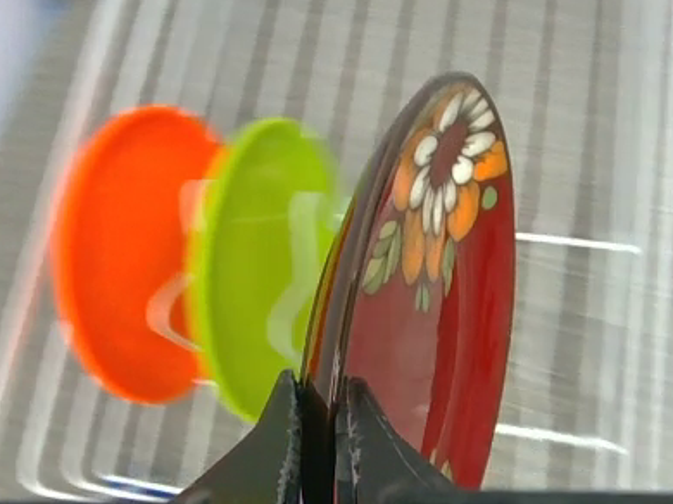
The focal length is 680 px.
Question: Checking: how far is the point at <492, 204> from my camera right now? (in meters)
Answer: 0.218 meters

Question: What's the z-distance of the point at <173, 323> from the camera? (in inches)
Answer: 13.8 inches

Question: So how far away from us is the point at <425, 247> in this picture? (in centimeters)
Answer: 19.0 centimeters

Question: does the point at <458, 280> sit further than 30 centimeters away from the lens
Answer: nope

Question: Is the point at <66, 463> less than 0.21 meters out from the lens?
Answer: nope

